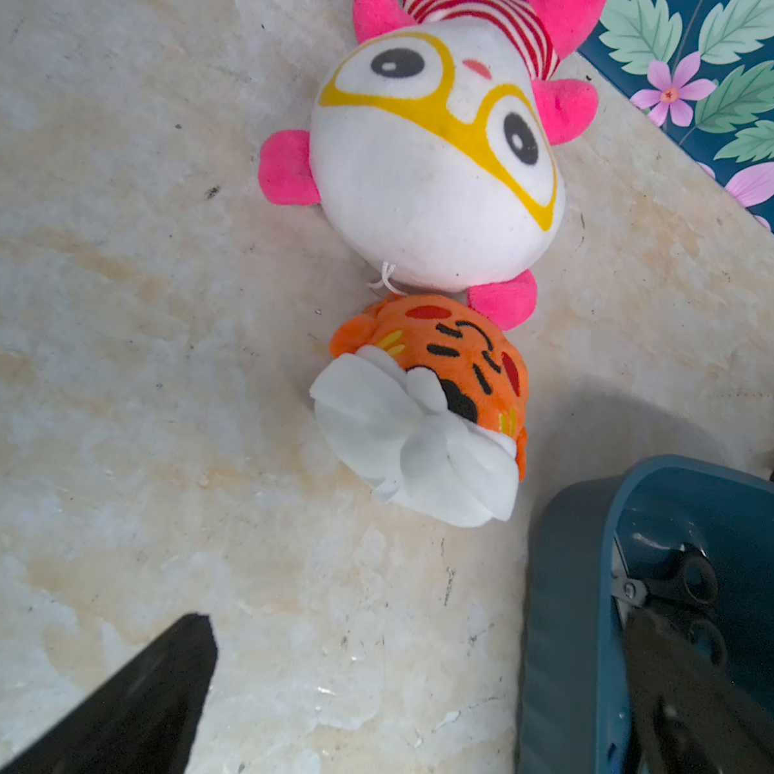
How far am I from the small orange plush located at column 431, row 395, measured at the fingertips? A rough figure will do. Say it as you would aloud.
three inches

